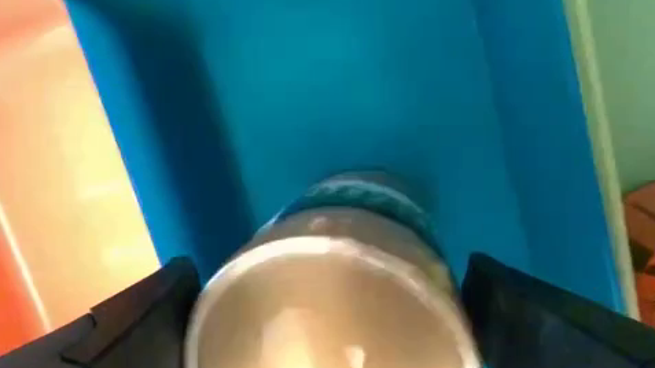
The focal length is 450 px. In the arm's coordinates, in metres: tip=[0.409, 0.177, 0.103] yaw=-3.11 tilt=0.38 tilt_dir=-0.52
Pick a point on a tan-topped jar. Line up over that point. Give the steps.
Tan-topped jar: pixel (326, 334)
Where the gripper would land: (331, 279)
Offset right in the image ≈ 0.007 m
Offset up in the image ≈ 0.000 m
Image right, in the arm's axes = (cos(yaw), sin(yaw)) = (cos(-3.11), sin(-3.11)) = (-1.000, -0.032)
Image up, in the arm's axes = (-sin(yaw), cos(yaw)) = (0.032, -1.000)
Move = offset right · image right + offset up · image up = 0.007 · (-1.000, -0.032) + 0.000 · (0.032, -1.000) = (-0.007, 0.000) m
Target = tip + move = (0.409, 0.177) + (-0.007, 0.000) = (0.402, 0.177) m
Distance to move = √((-0.007)² + 0.000²) = 0.007 m
Already lined up (within 0.02 m)? 0.007 < 0.02, so yes
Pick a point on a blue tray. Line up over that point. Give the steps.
Blue tray: pixel (368, 73)
Where the gripper would land: (331, 279)
Offset right in the image ≈ -0.004 m
Offset up in the image ≈ 0.058 m
Image right, in the arm's axes = (cos(yaw), sin(yaw)) = (cos(-3.11), sin(-3.11)) = (-1.000, -0.032)
Image up, in the arm's axes = (-sin(yaw), cos(yaw)) = (0.032, -1.000)
Move = offset right · image right + offset up · image up = -0.004 · (-1.000, -0.032) + 0.058 · (0.032, -1.000) = (0.006, -0.058) m
Target = tip + move = (0.409, 0.177) + (0.006, -0.058) = (0.415, 0.119) m
Distance to move = √(0.006² + (-0.058)²) = 0.058 m
Already lined up (within 0.02 m)? 0.058 ≥ 0.02, so no
